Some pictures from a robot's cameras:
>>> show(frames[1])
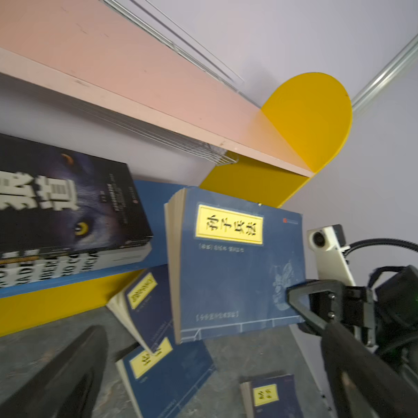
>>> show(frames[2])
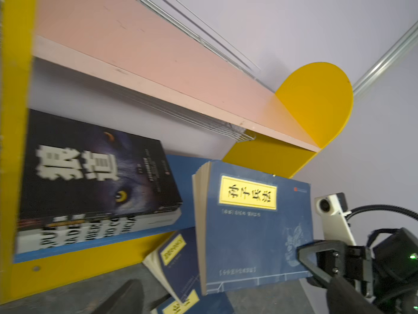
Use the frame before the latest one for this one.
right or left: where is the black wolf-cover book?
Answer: left
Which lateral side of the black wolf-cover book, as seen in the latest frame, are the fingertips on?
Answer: right
